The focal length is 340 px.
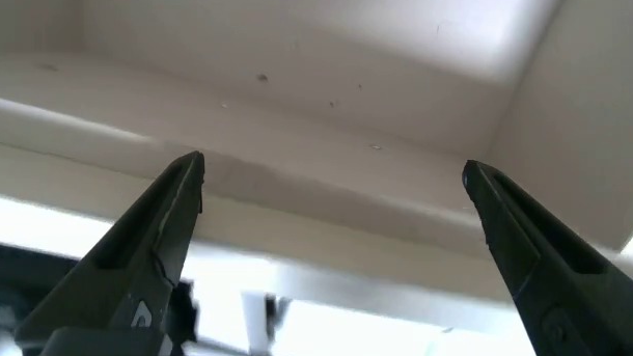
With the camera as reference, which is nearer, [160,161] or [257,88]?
[160,161]

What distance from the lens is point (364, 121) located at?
10.94 inches

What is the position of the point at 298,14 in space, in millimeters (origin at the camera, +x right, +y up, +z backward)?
(-13, 120, -246)

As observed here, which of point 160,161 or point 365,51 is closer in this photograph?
point 160,161

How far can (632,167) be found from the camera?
0.554ft

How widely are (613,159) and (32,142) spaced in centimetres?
28.4

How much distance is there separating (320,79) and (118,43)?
150 mm

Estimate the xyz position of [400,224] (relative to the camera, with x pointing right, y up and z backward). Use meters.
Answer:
(0.041, -0.023, -0.168)

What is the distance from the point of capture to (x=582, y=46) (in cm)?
21.3

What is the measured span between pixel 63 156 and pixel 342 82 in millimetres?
190

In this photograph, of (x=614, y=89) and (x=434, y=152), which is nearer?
(x=614, y=89)

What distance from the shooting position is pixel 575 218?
0.628ft

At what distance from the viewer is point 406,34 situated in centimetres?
25.5

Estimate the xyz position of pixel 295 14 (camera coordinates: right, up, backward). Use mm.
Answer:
(-16, 120, -246)

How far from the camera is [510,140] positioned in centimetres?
26.1

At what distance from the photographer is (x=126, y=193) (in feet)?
0.449

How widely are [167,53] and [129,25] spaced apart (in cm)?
3.1

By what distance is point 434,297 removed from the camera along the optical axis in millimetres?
138

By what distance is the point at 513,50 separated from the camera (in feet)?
0.849

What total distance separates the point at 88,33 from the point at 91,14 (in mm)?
14

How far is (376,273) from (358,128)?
16.0cm
